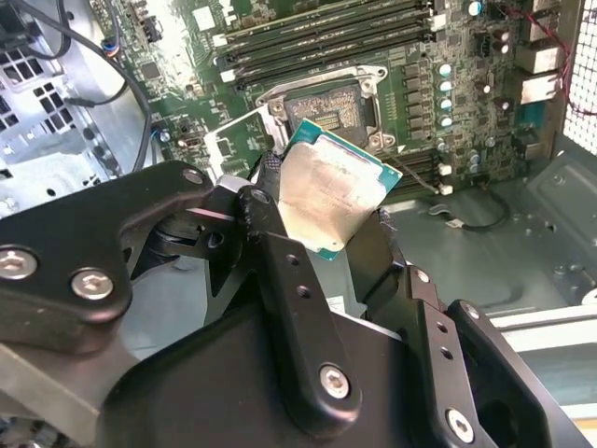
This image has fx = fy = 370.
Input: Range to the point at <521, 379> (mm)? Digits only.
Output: 89
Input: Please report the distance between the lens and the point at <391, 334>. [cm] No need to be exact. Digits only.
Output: 9
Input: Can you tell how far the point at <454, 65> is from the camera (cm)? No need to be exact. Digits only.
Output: 27
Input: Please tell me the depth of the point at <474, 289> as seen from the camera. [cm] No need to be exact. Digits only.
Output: 25
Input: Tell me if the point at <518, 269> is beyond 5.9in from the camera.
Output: yes
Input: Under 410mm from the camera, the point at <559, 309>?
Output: yes
